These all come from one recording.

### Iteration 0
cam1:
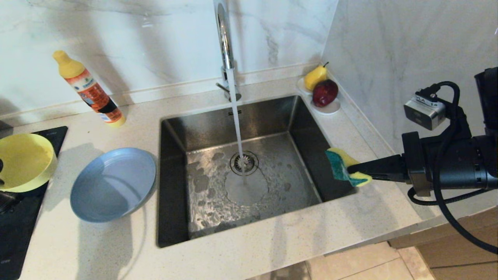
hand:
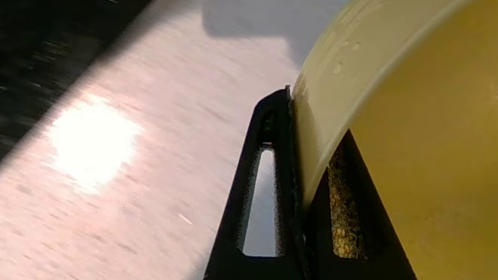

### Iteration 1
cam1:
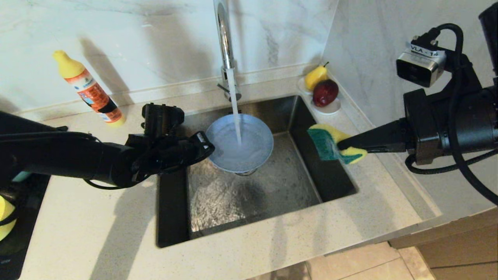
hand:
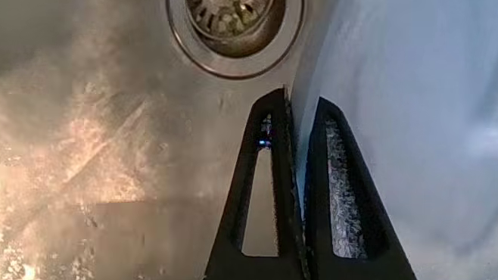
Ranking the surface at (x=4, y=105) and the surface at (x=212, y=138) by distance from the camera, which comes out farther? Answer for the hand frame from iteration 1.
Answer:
surface at (x=212, y=138)
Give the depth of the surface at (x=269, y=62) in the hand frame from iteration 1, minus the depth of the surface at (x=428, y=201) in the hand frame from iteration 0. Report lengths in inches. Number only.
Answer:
8.9
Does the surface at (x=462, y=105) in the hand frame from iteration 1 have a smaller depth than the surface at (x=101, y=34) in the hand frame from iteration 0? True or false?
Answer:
True
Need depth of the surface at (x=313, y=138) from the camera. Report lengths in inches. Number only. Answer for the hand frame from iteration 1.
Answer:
4.5
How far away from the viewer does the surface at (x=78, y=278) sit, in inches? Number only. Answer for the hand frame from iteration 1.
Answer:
13.4
